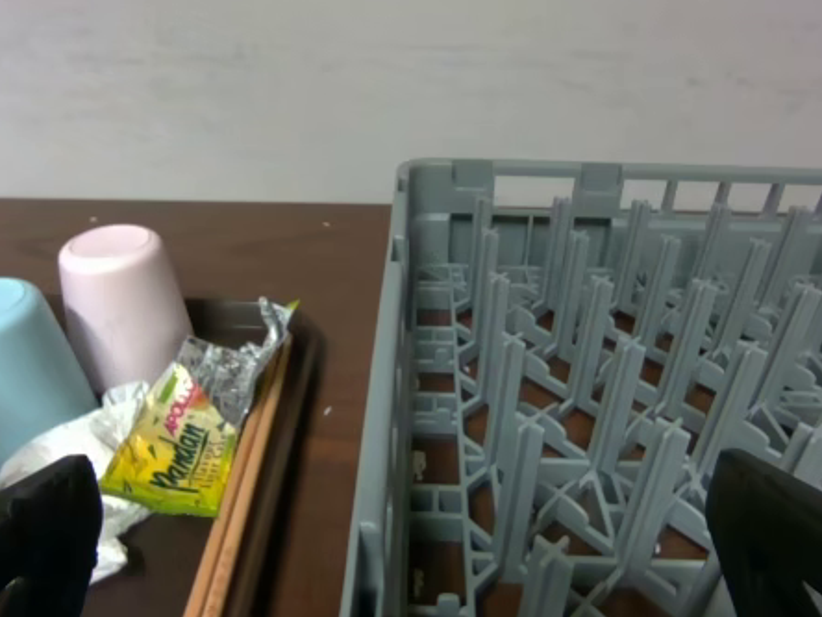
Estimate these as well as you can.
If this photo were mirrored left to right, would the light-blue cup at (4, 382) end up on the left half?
no
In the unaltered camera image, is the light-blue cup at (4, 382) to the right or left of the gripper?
left
